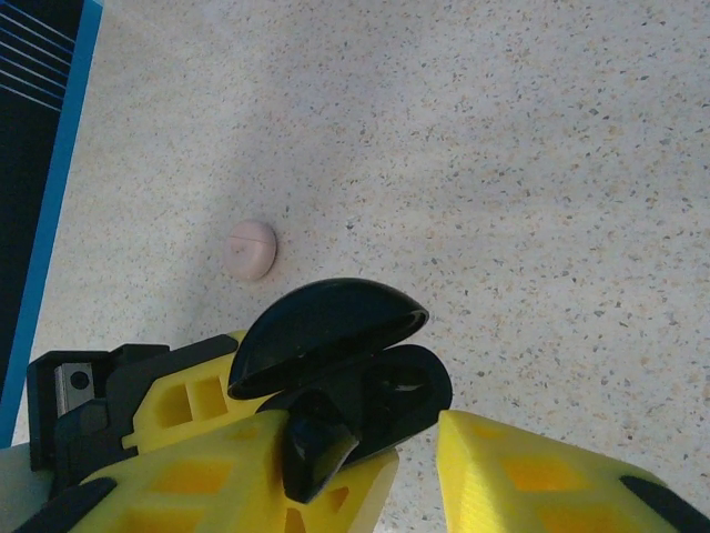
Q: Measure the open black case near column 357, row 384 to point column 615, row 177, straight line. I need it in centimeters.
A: 20.6
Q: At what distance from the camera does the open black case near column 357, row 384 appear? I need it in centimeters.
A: 10.1
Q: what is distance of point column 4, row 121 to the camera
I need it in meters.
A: 0.584
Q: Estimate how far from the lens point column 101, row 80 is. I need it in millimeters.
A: 569
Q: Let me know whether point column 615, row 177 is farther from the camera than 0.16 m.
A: Yes
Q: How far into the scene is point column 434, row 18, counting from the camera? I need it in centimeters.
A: 31.1
